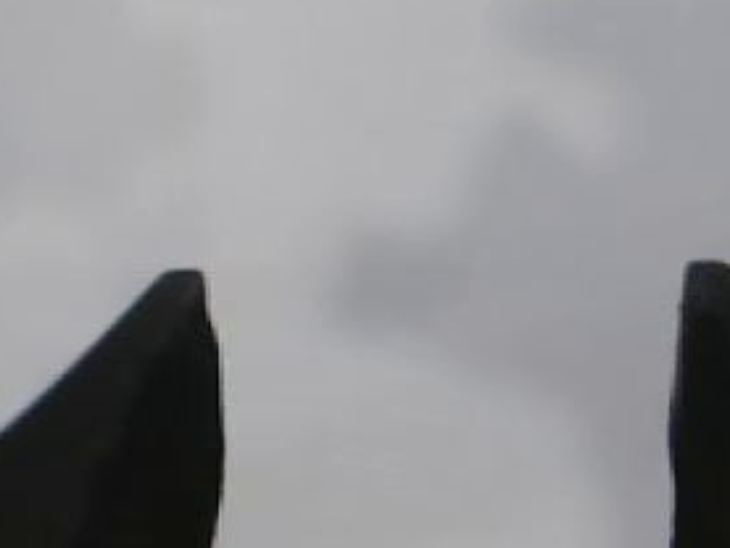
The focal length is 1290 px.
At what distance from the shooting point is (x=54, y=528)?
81 mm

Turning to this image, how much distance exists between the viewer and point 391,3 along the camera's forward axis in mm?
384

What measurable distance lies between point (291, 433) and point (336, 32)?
118 millimetres

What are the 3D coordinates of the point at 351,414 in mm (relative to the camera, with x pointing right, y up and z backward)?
(-3, -36, -343)

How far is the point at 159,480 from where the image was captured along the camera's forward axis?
3.95 inches

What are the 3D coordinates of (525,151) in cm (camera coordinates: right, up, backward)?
(4.6, 3.5, -37.1)

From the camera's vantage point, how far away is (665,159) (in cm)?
37.3

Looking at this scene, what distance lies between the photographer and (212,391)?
0.116 meters

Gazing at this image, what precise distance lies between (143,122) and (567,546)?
16.1 cm

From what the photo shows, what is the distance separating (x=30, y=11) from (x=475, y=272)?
14.8cm

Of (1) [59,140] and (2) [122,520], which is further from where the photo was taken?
(1) [59,140]

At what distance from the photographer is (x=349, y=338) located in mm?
350

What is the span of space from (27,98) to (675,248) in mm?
187

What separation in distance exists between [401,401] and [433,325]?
0.022 meters

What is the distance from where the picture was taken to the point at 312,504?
0.336 m

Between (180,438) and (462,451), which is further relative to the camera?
(462,451)

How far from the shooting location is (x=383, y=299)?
35.4 cm

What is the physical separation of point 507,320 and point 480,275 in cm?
1.4

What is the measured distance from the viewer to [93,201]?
357 millimetres

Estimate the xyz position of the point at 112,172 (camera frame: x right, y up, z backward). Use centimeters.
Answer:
(-6.9, 2.8, -36.0)

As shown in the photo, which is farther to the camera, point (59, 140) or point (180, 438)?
point (59, 140)
